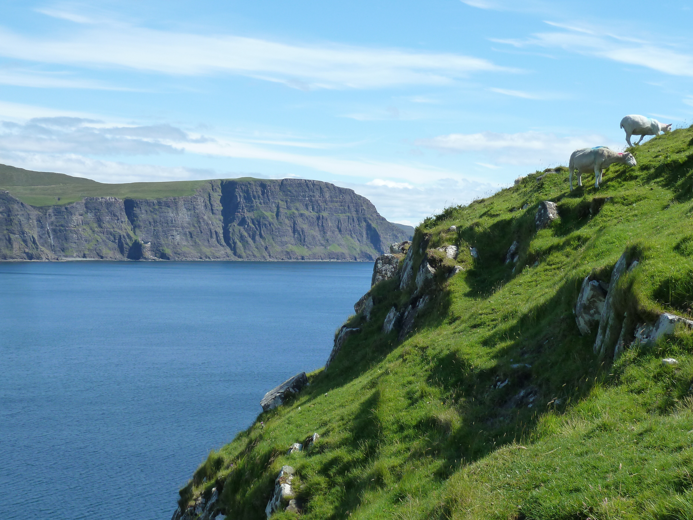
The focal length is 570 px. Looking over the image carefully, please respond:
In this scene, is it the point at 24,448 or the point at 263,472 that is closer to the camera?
the point at 263,472

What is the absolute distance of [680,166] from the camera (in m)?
26.5

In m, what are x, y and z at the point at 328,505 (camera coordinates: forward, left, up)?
(16.13, 0.51, -6.98)

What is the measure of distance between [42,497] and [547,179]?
4520 centimetres

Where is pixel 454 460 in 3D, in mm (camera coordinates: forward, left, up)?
(13468, -2562, -4773)

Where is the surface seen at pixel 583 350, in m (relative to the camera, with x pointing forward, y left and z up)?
(14.80, -6.20, -2.36)

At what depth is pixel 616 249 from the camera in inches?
777

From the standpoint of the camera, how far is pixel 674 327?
1199 centimetres

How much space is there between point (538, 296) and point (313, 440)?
30.8ft

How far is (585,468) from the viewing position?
367 inches

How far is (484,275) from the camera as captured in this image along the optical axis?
91.9 feet

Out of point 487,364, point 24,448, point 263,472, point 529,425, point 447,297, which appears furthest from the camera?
point 24,448

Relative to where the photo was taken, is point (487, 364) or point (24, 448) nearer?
point (487, 364)

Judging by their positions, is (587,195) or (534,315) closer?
(534,315)

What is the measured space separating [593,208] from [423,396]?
14014 mm

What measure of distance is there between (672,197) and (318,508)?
19.2 m

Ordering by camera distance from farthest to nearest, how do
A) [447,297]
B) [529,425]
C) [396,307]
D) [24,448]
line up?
[24,448] → [396,307] → [447,297] → [529,425]

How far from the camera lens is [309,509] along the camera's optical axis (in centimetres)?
1654

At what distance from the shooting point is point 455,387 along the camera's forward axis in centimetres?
1748

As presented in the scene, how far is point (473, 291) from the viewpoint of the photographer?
86.8 feet

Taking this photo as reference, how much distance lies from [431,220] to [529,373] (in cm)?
2265

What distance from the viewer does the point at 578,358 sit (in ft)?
47.9

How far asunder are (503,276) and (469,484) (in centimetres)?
1702
